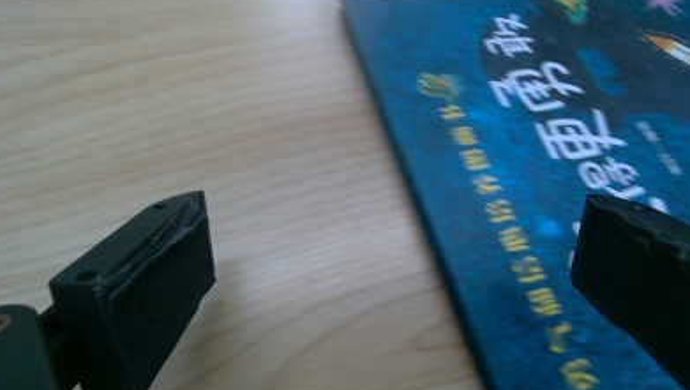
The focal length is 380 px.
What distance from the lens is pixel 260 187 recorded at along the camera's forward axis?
4.75 inches

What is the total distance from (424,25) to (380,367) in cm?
12.8

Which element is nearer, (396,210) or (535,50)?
(396,210)

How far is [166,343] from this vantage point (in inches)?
2.77

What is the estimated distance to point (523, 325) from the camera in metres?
0.10

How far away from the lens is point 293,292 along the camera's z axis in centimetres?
10.6

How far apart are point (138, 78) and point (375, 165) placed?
0.09 m

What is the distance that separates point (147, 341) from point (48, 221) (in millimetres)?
70

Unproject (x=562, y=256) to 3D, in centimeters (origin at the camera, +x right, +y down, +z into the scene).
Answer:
(6.4, 1.8, 11.0)

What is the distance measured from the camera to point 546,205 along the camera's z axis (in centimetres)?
12.0

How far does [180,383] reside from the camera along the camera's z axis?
0.306 ft

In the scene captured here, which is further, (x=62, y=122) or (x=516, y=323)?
(x=62, y=122)

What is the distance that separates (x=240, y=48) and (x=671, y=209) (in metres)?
0.15

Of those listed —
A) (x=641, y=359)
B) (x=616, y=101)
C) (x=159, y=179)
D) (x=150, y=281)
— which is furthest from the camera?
(x=616, y=101)

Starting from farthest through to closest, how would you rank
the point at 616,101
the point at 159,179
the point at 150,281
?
the point at 616,101, the point at 159,179, the point at 150,281

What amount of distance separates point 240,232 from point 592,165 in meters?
0.11

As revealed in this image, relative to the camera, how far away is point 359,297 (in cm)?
10.8

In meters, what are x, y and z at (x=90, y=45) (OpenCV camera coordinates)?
(-0.093, -0.055, 0.141)

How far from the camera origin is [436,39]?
5.95 inches

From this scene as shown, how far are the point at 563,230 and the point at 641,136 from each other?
2.20 inches

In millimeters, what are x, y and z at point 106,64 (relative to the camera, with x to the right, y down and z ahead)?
(-85, -46, 138)

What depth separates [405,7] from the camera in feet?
0.52

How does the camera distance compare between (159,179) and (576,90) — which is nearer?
(159,179)
